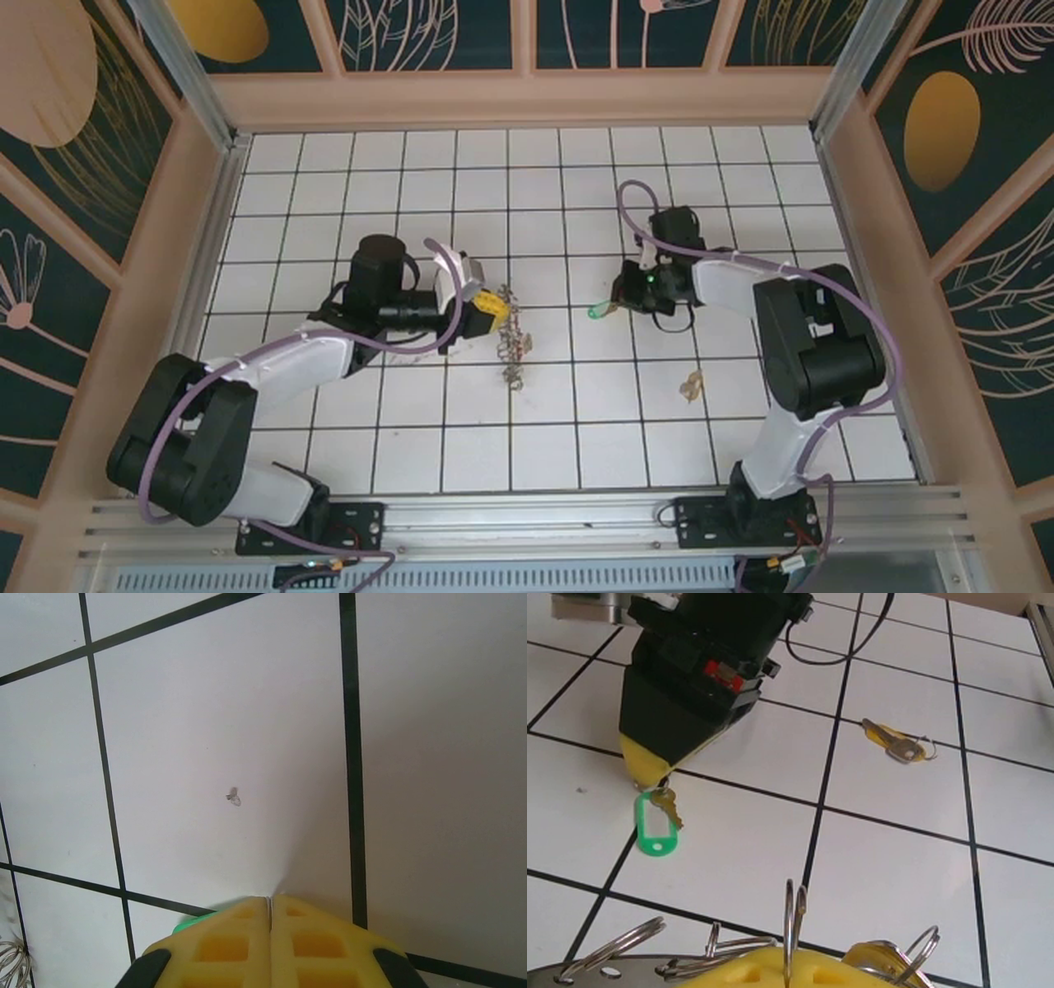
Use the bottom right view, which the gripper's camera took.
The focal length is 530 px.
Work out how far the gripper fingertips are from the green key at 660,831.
Approximately 22.0 cm.
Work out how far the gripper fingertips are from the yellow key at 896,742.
Approximately 32.5 cm.
